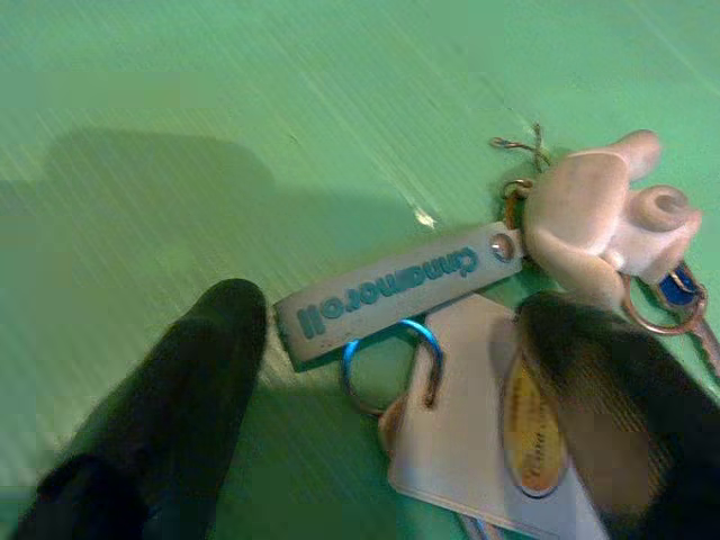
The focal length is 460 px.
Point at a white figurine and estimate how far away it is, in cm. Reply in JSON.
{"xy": [603, 213], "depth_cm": 10.9}
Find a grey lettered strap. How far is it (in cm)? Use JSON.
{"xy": [388, 288], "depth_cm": 10.4}
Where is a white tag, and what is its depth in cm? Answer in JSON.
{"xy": [494, 460], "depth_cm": 9.7}
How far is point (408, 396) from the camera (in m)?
0.099
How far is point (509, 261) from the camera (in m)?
0.115
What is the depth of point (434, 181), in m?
0.128
